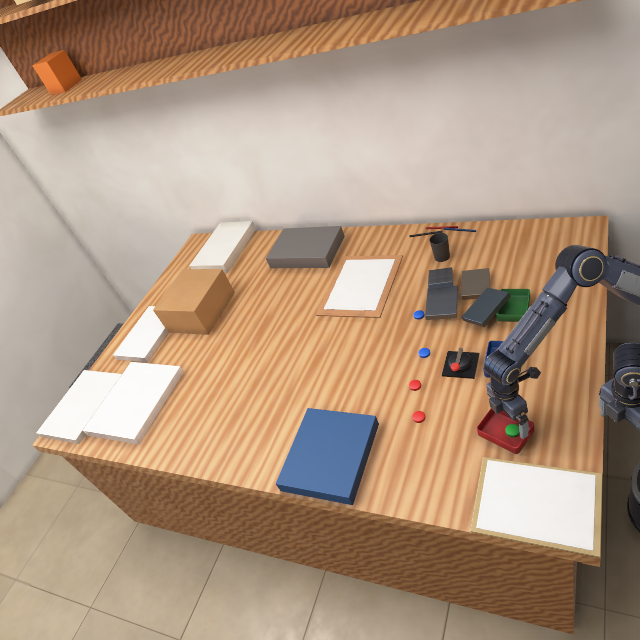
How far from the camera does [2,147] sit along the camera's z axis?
9.767ft

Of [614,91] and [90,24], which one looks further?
[90,24]

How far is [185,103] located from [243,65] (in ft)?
1.97

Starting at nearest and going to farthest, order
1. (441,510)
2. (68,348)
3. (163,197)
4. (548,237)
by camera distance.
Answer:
1. (441,510)
2. (548,237)
3. (163,197)
4. (68,348)

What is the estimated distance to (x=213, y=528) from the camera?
2290 mm

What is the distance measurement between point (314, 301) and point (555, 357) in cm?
95.3

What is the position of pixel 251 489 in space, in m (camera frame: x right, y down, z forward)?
(-0.213, 0.527, 1.740)

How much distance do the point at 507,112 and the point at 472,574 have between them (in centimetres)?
155.6

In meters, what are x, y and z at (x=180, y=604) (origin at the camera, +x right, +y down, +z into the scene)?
(-0.582, 1.186, 2.332)

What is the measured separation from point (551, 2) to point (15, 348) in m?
2.97

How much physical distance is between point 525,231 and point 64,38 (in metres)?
2.08

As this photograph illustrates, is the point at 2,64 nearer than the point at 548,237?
No

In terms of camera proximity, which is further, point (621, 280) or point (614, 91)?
point (614, 91)

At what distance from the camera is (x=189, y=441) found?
1.95 meters

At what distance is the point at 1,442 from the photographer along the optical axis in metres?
3.03

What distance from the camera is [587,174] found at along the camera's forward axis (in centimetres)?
205.5

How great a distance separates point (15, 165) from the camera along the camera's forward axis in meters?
3.05

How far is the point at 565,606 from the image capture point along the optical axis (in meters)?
1.66

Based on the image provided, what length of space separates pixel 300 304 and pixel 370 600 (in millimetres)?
1172

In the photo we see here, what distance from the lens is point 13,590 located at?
2.63 meters

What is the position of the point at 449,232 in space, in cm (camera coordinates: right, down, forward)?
(54.2, -36.6, 234.3)

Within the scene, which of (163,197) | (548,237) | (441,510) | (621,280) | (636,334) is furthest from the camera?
(163,197)

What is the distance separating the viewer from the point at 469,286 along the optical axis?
6.715ft
